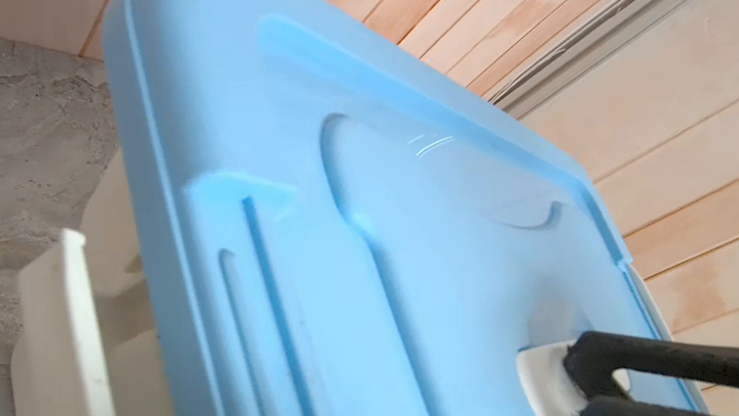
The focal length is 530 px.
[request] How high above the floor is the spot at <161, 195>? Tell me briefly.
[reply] Its height is 0.170 m.
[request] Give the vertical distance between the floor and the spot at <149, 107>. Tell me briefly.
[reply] It's 0.171 m up.
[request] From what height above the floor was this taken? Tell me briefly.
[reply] The camera is at 0.238 m.
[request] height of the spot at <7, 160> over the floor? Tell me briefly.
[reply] It's 0.000 m up.
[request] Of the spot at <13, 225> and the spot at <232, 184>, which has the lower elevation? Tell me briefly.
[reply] The spot at <13, 225> is lower.
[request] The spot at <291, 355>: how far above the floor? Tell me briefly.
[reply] It's 0.175 m up.
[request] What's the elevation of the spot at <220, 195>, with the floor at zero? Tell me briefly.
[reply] Its height is 0.175 m.
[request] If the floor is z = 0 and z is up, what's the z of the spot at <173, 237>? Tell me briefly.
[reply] It's 0.171 m up.
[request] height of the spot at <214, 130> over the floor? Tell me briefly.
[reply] Its height is 0.179 m.
